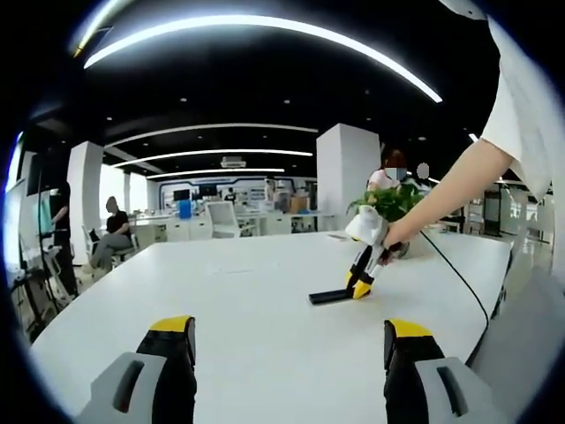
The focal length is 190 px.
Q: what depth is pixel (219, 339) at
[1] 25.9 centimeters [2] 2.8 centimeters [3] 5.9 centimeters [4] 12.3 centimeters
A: [1] 25.9 centimeters
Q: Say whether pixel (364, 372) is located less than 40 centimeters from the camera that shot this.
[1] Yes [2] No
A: [1] Yes
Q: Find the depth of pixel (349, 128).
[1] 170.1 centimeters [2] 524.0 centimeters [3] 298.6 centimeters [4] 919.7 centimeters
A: [3] 298.6 centimeters
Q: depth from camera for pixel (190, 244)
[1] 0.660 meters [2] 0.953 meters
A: [2] 0.953 meters
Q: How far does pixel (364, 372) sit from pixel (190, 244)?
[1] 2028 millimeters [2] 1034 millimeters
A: [2] 1034 millimeters
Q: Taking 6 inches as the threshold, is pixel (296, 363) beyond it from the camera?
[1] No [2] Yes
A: [2] Yes
